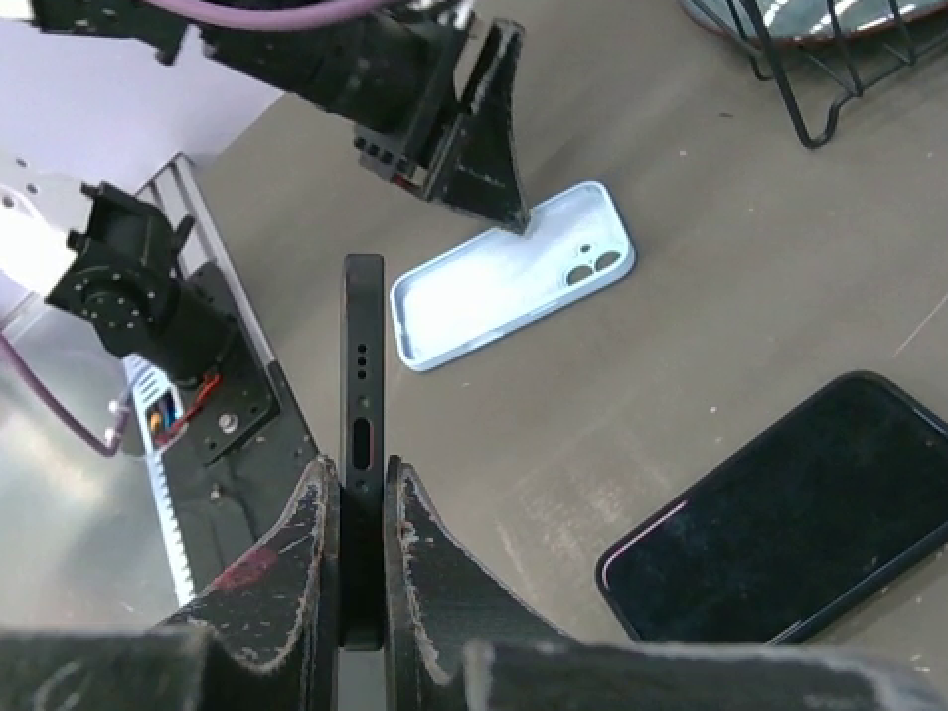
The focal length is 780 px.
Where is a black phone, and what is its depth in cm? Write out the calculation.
Location: (859, 481)
Opposite edges: (742, 449), (852, 607)
Span in the image = √((852 - 742)² + (607 - 449)²) = 193 px
Real span ≈ 7.6 cm
Depth = focal length · real span / span in the image = 780 · 7.6 / 193 = 30.7 cm
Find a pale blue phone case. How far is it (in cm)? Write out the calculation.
Location: (497, 283)
Opposite edges: (395, 333), (621, 220)
Span in the image = √((621 - 395)² + (333 - 220)²) = 253 px
Real span ≈ 15.4 cm
Depth = focal length · real span / span in the image = 780 · 15.4 / 253 = 47.5 cm
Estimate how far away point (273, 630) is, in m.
0.074
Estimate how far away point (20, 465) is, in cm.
68.6
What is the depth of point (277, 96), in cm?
80.2
